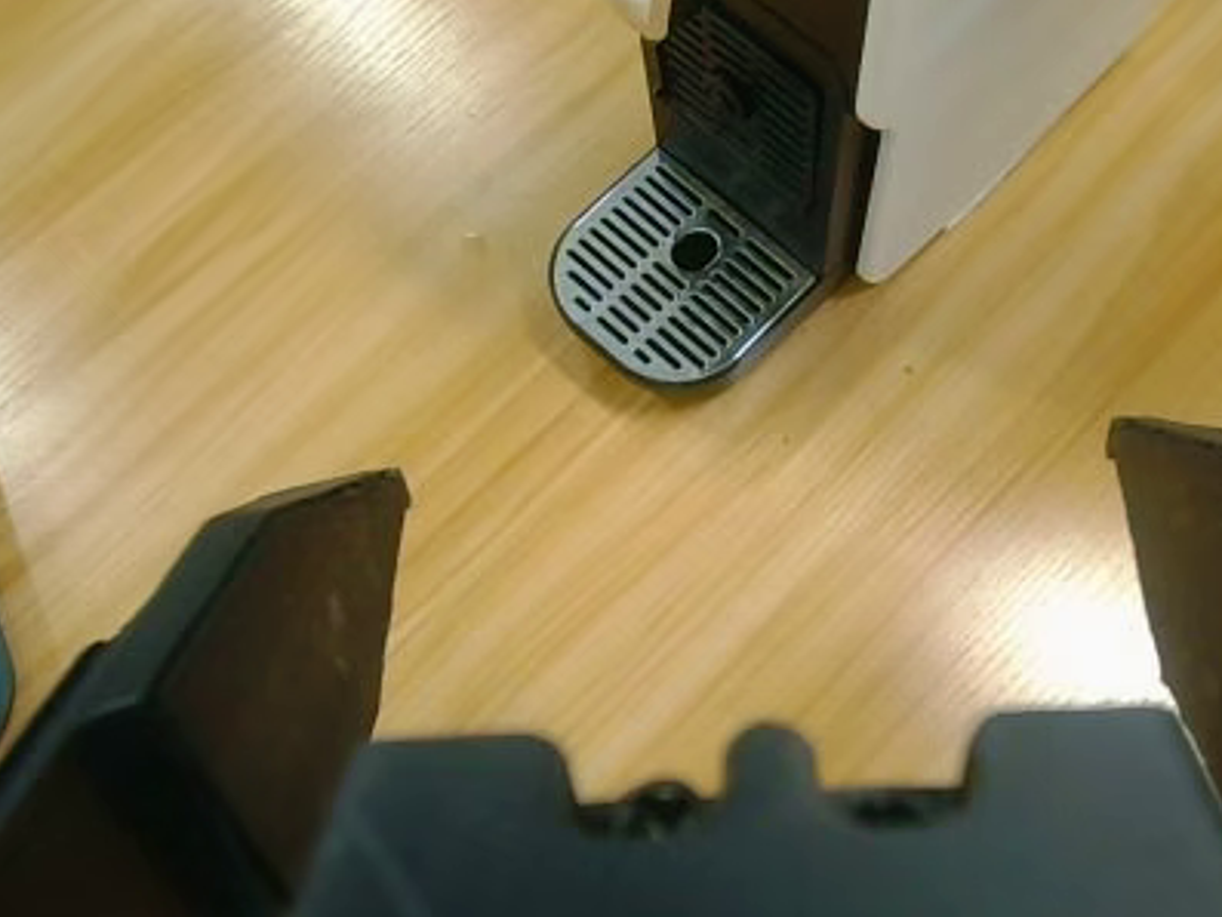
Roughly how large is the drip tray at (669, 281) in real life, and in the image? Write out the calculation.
Actual size ≈ 8.3 cm
Edges: (586, 214), (756, 352)
Size in the image = √((756 - 586)² + (352 - 214)²) = 219 px
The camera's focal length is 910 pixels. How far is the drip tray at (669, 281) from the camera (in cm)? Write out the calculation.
Distance = focal length · actual size / size in the image = 910 · 8.3 / 219 = 34.5 cm
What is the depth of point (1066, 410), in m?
0.350
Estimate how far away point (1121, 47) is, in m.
0.376
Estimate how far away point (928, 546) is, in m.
0.336
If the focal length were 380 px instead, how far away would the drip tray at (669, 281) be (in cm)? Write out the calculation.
Distance = focal length · actual size / size in the image = 380 · 8.3 / 219 = 14.4 cm
